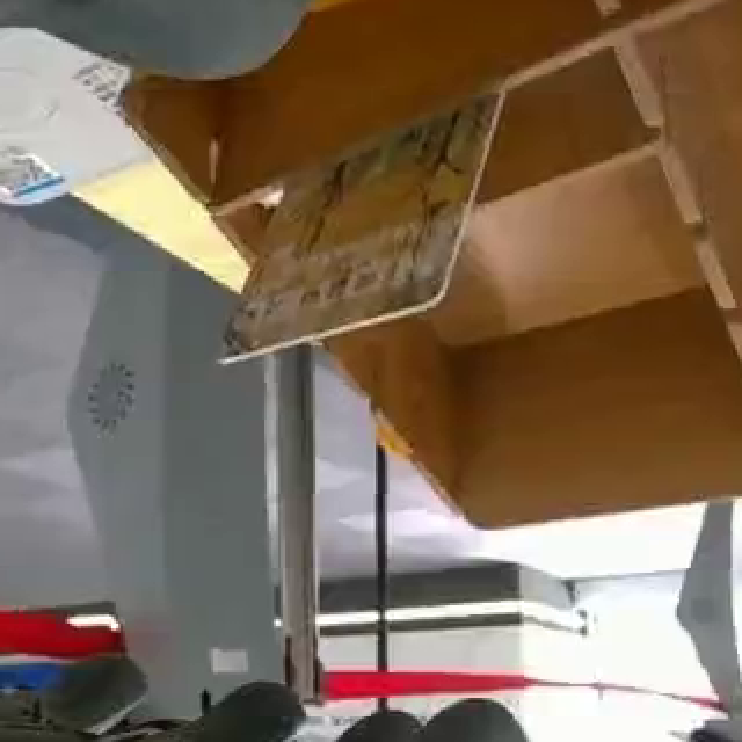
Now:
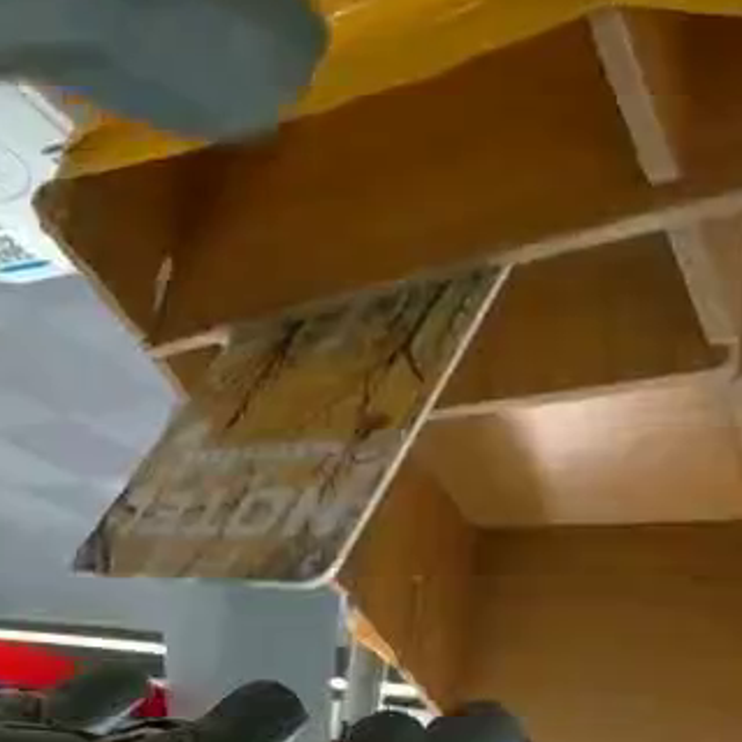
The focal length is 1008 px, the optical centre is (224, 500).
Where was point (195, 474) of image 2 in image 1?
[298, 276]
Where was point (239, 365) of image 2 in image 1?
[303, 202]
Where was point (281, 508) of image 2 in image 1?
[384, 273]
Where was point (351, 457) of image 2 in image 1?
[428, 230]
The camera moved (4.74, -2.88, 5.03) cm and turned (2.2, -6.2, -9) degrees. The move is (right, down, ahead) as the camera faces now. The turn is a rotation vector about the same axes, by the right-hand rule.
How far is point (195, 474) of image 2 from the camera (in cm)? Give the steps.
Same point in image 1: (298, 276)
Lens distortion: small
Without the rotation = (298, 276) rotated by (-2.2, 6.2, 9) degrees = (439, 336)
Disparity in x = 439 − 195 = 244 px
Pixels from centre = 439 − 224 = 215 px
Depth = (focal length × move right − pixels from centre × move ahead) ÷ disparity = (1008 × 4.74 − 215 × 5.03) ÷ 244 = (4777.92 − 1081.45) ÷ 244 = 3696.47 ÷ 244 = 15.1 cm
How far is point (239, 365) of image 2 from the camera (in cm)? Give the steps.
Same point in image 1: (303, 202)
Lens distortion: small
Without the rotation = (303, 202) rotated by (-2.2, 6.2, 9) degrees = (456, 264)
Disparity in x = 456 − 239 = 217 px
Pixels from centre = 456 − 224 = 232 px
Depth = (focal length × move right − pixels from centre × move ahead) ÷ disparity = (1008 × 4.74 − 232 × 5.03) ÷ 217 = (4777.92 − 1166.96) ÷ 217 = 3610.96 ÷ 217 = 16.6 cm
